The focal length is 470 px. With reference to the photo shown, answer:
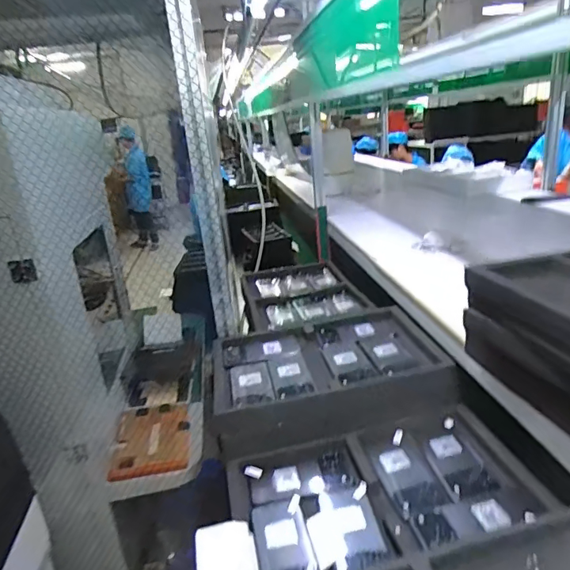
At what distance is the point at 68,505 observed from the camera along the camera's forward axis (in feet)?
4.31

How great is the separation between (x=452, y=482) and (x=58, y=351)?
0.99 m

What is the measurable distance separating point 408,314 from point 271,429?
0.43m

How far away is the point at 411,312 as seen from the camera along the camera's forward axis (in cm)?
105.0

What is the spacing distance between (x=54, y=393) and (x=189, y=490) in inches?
30.45

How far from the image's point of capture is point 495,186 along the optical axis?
6.729 feet

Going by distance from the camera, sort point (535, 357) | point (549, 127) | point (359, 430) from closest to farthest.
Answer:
point (535, 357)
point (359, 430)
point (549, 127)

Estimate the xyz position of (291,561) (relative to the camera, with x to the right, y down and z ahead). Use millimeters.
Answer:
(9, 358, 613)

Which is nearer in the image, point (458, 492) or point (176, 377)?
point (458, 492)

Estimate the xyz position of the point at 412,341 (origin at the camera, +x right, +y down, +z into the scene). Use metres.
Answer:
(0.252, 0.112, 0.941)

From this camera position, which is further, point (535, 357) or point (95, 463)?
point (95, 463)

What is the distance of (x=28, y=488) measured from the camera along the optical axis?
119.9cm

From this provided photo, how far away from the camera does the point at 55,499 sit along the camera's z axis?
1.31 m

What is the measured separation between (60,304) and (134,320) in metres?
1.16

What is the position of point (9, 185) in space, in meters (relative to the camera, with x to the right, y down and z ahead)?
(-0.645, -0.232, 1.109)

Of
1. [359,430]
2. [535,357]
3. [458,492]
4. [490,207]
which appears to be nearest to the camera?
[535,357]

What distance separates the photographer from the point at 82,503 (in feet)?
4.29

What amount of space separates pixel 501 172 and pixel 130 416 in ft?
6.06

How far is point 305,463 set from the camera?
76.8 centimetres

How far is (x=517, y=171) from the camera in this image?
2.14 m

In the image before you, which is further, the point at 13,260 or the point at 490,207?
the point at 490,207

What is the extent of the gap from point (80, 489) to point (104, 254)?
1.23 meters

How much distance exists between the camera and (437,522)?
637mm
